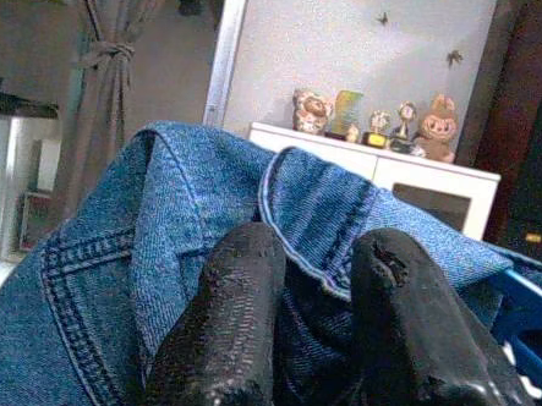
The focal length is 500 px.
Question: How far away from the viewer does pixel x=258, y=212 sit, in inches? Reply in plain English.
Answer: The camera is separated from pixel x=258, y=212 by 5.1 in.

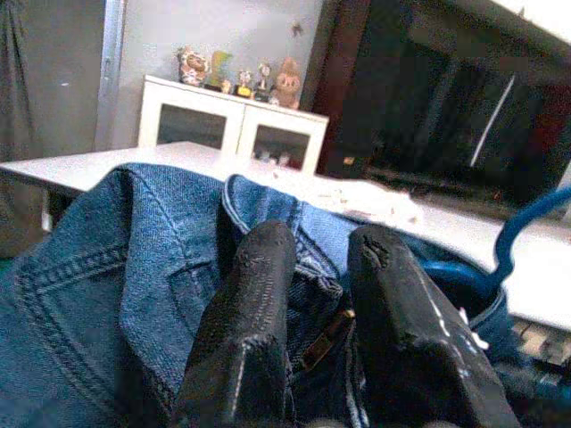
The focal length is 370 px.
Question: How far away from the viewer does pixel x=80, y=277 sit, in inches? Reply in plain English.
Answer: The camera is separated from pixel x=80, y=277 by 5.0 in.

